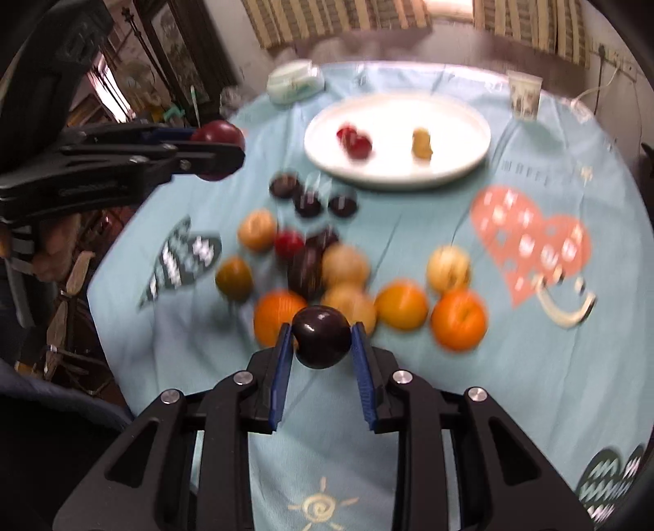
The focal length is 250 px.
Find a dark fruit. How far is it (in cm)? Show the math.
Location: (321, 331)
Opposite edges: (297, 341), (351, 331)
Size in pixels = sqrt((351 - 297)**2 + (341 - 331)**2) = 55 px
Physical size ~ 2.6 cm
Depth = focal length * physical size / size in pixels = 250 * 2.6 / 55 = 11.8 cm
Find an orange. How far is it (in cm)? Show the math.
Location: (276, 309)
Opposite edges: (255, 336), (291, 292)
Size in pixels = sqrt((291 - 255)**2 + (336 - 292)**2) = 57 px
Physical size ~ 4.5 cm
Depth = focal length * physical size / size in pixels = 250 * 4.5 / 57 = 19.7 cm
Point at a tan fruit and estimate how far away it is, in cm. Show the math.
Location: (348, 299)
Opposite edges: (331, 288), (376, 321)
Size in pixels = sqrt((376 - 331)**2 + (321 - 288)**2) = 56 px
Physical size ~ 4.2 cm
Depth = focal length * physical size / size in pixels = 250 * 4.2 / 56 = 18.8 cm
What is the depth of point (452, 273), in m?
0.172
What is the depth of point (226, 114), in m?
1.164
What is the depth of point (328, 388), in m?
0.179
